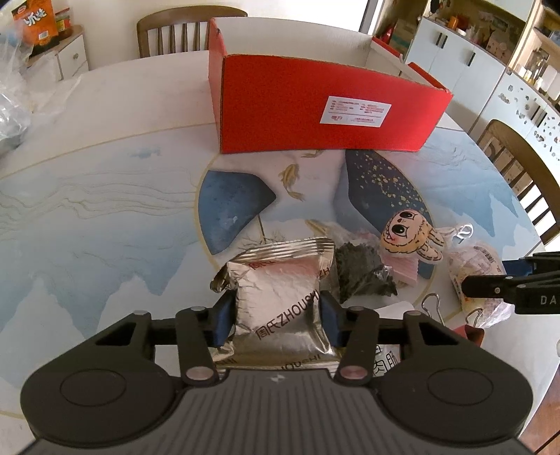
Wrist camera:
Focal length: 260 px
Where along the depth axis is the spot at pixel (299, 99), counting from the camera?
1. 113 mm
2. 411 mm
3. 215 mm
3. 215 mm
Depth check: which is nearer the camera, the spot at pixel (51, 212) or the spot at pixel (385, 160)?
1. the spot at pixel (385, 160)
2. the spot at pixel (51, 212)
2. the spot at pixel (51, 212)
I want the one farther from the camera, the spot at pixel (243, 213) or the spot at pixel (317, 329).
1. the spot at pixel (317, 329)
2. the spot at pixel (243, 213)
2. the spot at pixel (243, 213)
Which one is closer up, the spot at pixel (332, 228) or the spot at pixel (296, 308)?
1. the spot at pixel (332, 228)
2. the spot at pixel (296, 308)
2. the spot at pixel (296, 308)
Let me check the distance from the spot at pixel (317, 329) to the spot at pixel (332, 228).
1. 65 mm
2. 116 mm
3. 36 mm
2. 116 mm
